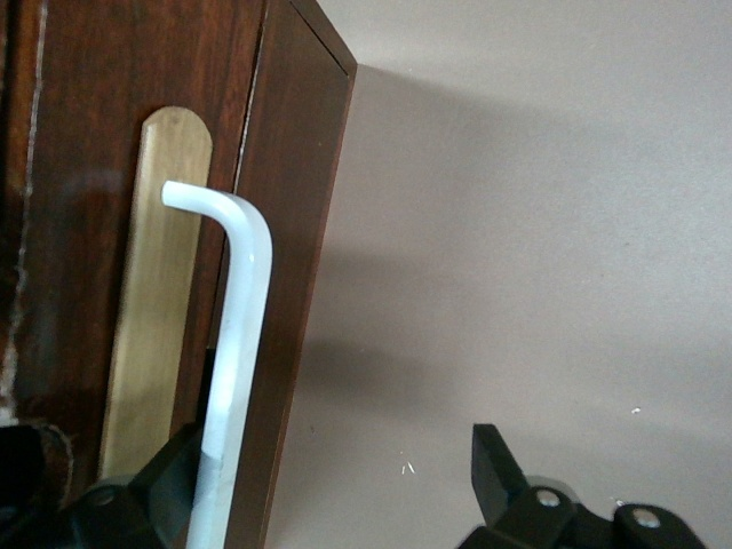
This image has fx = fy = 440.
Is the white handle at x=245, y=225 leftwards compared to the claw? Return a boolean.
True

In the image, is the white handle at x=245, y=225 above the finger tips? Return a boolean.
True

